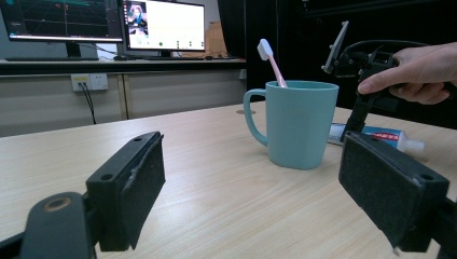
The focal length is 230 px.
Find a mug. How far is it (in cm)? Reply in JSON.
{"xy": [300, 105], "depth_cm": 25.8}
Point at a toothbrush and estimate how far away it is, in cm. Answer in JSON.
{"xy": [264, 48], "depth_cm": 33.3}
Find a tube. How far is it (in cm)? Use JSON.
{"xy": [412, 147], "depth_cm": 30.6}
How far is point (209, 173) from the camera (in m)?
0.281
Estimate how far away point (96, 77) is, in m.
1.254
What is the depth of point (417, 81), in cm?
28.5
